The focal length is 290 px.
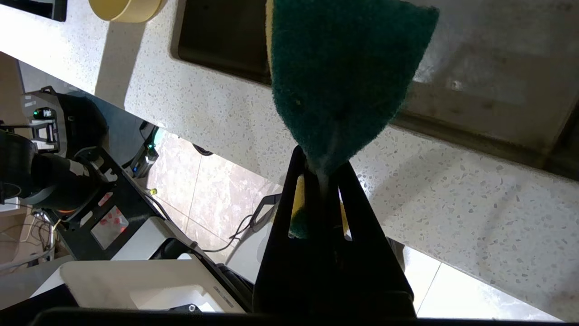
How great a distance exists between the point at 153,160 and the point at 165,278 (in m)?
1.521

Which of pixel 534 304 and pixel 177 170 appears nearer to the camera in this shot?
pixel 534 304

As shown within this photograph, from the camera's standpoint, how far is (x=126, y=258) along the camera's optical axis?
46.6cm

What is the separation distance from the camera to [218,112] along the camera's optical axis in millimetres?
366

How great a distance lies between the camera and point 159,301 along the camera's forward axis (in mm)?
319

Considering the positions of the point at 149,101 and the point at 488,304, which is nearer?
the point at 149,101

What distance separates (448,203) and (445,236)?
0.030 m

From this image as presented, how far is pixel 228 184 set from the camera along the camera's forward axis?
1.449 meters

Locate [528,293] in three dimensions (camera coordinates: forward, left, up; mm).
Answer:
(229, -187, -102)

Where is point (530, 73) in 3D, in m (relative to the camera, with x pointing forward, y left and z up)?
(0.376, -0.310, 0.118)

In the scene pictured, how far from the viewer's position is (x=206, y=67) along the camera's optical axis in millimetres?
373

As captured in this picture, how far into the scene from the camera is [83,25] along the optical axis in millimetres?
506

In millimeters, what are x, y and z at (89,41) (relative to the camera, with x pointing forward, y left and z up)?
(500, 350, 211)

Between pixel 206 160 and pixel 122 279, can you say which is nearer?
pixel 122 279

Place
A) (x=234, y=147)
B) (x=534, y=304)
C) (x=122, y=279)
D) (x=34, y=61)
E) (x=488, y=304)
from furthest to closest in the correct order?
(x=488, y=304), (x=34, y=61), (x=234, y=147), (x=122, y=279), (x=534, y=304)

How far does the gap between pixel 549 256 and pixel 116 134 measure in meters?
2.096

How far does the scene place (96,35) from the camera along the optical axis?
48.9cm

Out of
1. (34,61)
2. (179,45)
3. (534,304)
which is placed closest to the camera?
(534,304)

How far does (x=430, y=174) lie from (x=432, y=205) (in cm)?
2.7

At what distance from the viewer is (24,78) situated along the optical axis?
213.0cm

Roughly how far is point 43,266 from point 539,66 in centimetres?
238.4

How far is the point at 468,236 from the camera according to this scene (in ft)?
0.806

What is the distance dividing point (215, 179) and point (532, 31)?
4.400 ft
